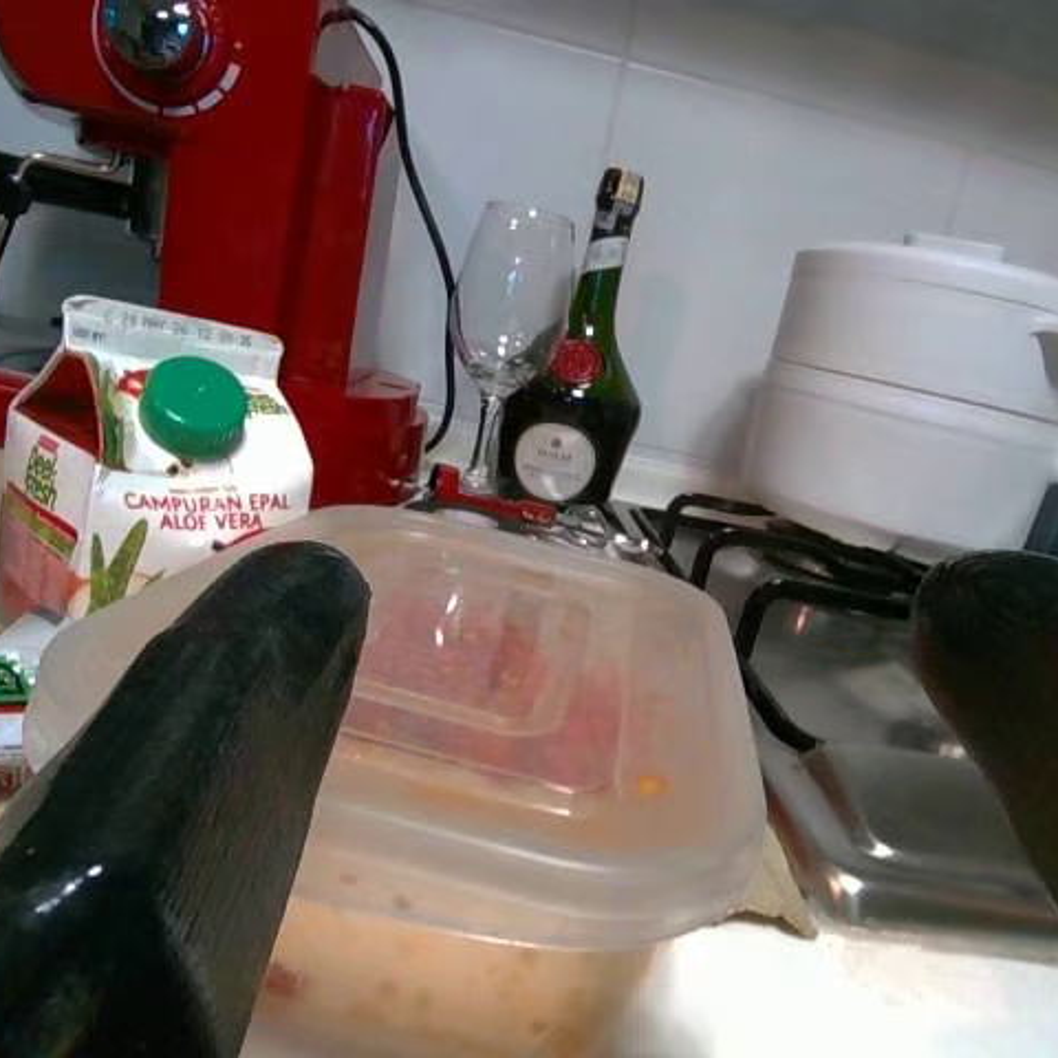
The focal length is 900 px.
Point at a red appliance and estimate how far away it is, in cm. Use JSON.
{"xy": [252, 100], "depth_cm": 44.9}
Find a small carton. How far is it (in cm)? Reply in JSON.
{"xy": [106, 512], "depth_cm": 23.4}
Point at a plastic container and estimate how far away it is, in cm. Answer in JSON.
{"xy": [541, 803], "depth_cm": 15.7}
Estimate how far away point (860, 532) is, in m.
0.508
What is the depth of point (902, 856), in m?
0.242
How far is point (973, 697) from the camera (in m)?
0.094
